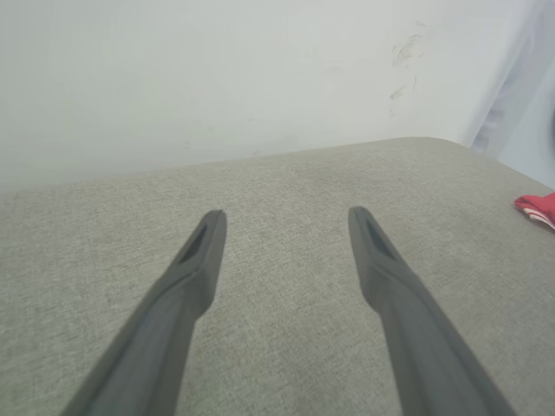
**Question:** Is the spot at (274, 65) farther from the camera than the spot at (91, 22)? Yes or no?
**Answer:** yes

**Question:** From this vantage point, how far off is the spot at (450, 132) (cm)? Leave out the unit.
**Answer:** 90.8

**Question:** Which is further off, the spot at (73, 204) or the spot at (357, 350)?
**Answer:** spot at (73, 204)

**Question:** Judge whether the spot at (440, 291) lies more than 10cm away from the camera. Yes or no?
**Answer:** yes

**Question:** Roughly how far is the spot at (91, 22) from the spot at (73, 204) in the actual scene (cm)? Leave out the unit.
**Answer:** 24.2

**Question:** Estimate the distance that separates the spot at (274, 65) and the spot at (357, 350). [cm] Leave out the unit.
**Answer:** 45.9

